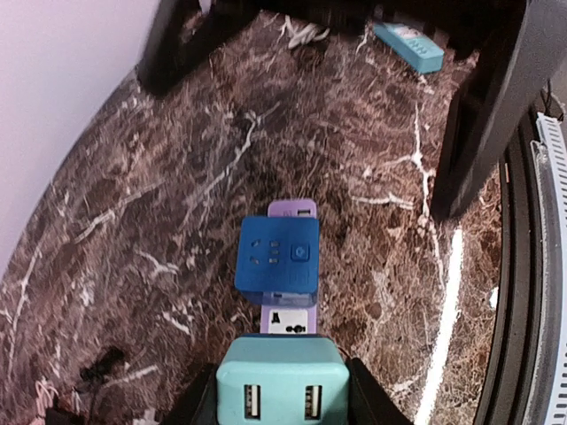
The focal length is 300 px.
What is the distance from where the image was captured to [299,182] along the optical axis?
0.351m

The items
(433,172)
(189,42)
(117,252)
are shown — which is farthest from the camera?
(117,252)

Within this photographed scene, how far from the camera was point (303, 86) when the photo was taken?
16.93 inches

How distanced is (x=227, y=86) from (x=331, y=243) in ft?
1.041

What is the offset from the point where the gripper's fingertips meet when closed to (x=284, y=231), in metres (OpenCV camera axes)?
(0.004, -0.041, 0.132)

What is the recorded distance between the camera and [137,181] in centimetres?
40.5

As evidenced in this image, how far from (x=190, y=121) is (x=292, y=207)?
24.5 centimetres

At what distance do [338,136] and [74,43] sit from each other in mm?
552

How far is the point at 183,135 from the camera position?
42.8cm

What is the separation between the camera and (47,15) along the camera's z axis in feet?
1.220

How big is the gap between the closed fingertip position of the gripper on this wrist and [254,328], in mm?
200

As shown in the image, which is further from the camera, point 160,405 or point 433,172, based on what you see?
point 433,172

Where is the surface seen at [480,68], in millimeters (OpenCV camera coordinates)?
(54, -39, 62)

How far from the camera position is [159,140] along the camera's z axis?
43.5 centimetres

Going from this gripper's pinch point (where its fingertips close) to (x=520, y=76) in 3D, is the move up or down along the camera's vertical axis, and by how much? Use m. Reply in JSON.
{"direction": "up", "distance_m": 0.089}

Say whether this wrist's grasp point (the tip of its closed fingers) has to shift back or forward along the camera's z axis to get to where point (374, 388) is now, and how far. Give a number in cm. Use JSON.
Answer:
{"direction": "back", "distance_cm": 2.3}

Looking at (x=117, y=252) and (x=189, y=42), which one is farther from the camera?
(x=117, y=252)

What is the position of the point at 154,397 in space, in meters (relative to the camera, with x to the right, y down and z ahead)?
(-0.128, 0.194, 0.262)

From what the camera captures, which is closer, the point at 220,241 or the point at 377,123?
the point at 220,241

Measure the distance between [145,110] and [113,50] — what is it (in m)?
0.239

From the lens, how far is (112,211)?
0.388 meters

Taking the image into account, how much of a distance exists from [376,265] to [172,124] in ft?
1.191

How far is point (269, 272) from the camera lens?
21.2cm

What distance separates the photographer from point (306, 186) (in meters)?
0.347

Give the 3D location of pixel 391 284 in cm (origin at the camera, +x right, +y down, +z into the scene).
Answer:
(11.2, 6.9, 27.6)

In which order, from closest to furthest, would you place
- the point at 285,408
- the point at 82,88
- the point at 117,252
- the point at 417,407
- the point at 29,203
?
the point at 285,408
the point at 417,407
the point at 117,252
the point at 29,203
the point at 82,88

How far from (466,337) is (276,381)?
0.819 feet
